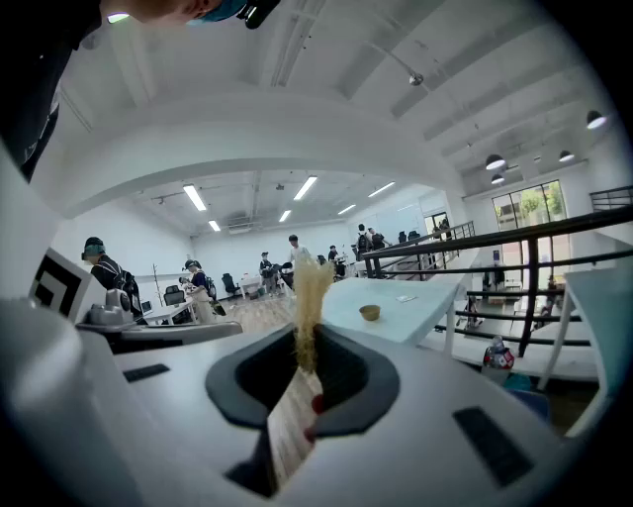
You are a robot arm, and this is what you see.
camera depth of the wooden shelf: Can't see any wooden shelf
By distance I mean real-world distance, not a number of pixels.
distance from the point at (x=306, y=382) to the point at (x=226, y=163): 219 centimetres
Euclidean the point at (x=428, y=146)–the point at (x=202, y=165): 536 centimetres
